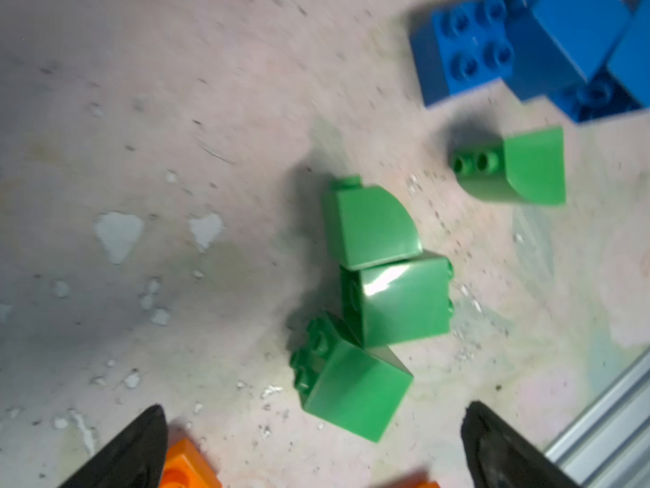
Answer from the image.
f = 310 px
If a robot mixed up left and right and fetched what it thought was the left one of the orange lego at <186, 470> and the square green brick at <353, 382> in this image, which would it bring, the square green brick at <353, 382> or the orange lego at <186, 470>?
the square green brick
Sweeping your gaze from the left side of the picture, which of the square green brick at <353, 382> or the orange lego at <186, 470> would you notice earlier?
the orange lego
